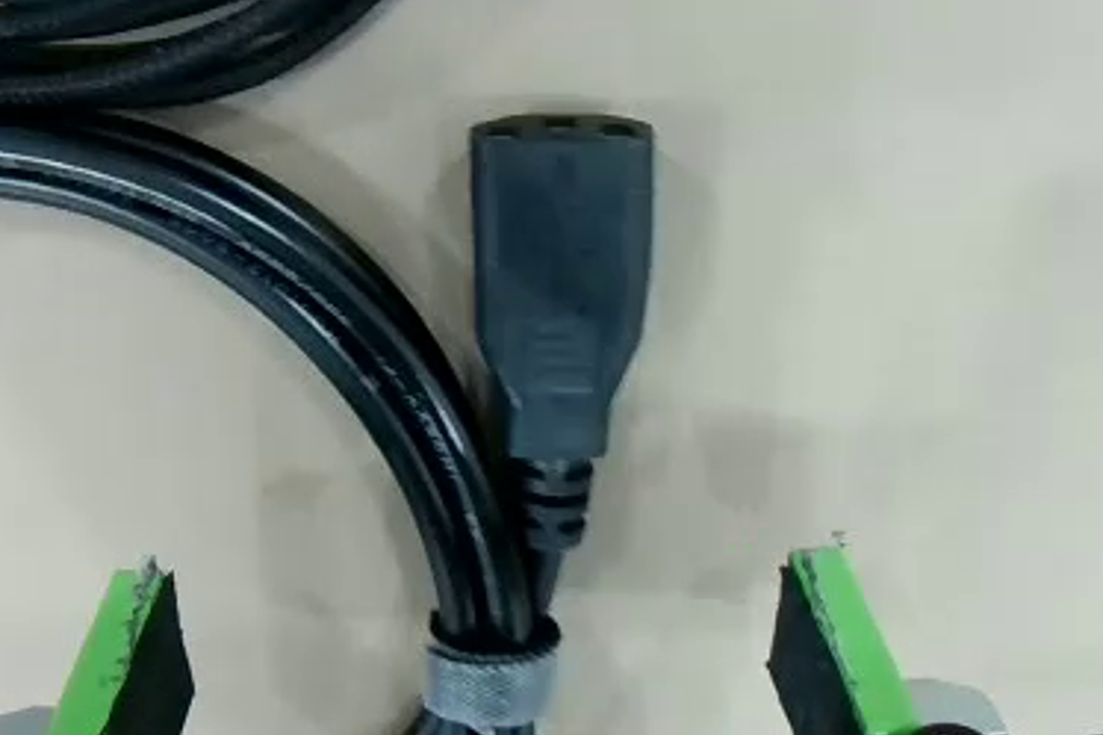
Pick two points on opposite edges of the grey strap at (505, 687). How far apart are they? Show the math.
Real size: about 1.8 cm
Edges: (426, 684), (550, 690)
Apparent size = sqrt((550 - 426)^2 + (690 - 684)^2) = 124 px
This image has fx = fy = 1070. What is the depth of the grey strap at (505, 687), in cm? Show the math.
Depth = focal length * real size / apparent size = 1070 * 1.8 / 124 = 15.5 cm
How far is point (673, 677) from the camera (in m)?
0.16
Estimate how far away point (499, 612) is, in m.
0.14
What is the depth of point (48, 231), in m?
0.15
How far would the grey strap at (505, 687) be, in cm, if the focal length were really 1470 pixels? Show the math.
Depth = focal length * real size / apparent size = 1470 * 1.8 / 124 = 21.3 cm
